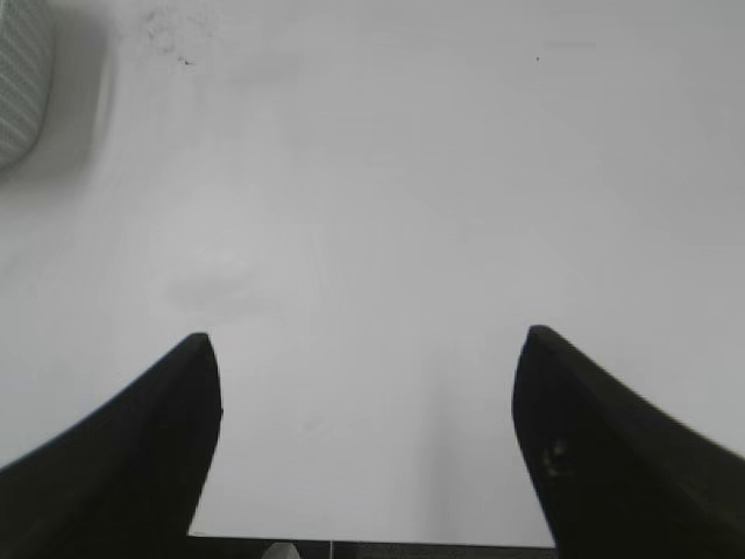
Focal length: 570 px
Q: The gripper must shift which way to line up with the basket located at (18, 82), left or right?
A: left
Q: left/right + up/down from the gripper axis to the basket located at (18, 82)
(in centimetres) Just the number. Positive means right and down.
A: -20.1, -2.8
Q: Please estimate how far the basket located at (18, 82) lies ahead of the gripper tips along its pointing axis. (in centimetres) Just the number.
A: 25.6
